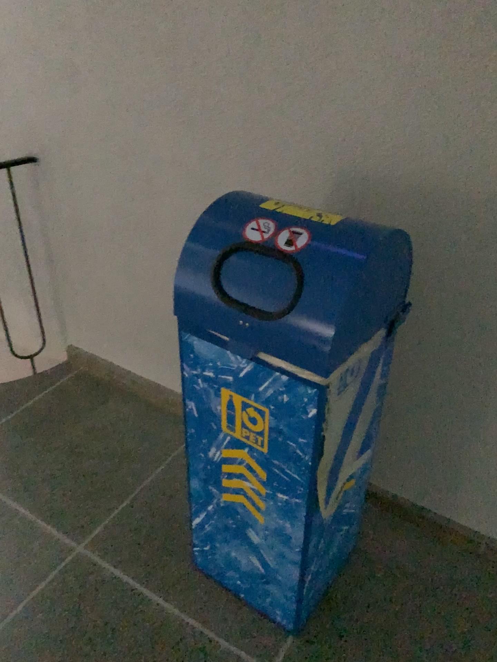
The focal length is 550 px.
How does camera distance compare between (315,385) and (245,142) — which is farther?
(245,142)

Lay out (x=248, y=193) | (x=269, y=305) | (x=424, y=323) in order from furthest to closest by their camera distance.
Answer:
(x=424, y=323) → (x=248, y=193) → (x=269, y=305)

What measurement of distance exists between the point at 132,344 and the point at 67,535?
789 millimetres

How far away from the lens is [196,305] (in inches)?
44.3

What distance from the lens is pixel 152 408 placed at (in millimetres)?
2240

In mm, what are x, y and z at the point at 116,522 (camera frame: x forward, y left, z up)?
(1767, 420, -638)

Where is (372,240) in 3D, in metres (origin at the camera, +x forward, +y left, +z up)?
(1.01, -0.23, 0.15)

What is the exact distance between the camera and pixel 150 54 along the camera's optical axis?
1.56 metres

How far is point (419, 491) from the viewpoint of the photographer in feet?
5.75

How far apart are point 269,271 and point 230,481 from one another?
578mm

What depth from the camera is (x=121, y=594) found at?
61.6 inches

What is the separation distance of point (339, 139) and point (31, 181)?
1.33 meters

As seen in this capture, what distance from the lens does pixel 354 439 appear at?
52.0 inches

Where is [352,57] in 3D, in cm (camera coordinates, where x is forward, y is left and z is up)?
(126, -24, 61)

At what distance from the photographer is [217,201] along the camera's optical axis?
1.17 m

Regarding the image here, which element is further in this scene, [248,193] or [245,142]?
[245,142]

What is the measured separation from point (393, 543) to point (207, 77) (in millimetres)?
1483

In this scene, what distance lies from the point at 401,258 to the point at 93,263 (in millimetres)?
1376

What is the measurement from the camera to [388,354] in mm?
1290

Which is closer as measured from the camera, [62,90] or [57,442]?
[62,90]

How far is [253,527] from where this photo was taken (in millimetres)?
1360

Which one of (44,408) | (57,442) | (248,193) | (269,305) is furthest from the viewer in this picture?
(44,408)

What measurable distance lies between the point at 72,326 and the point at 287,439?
1578mm
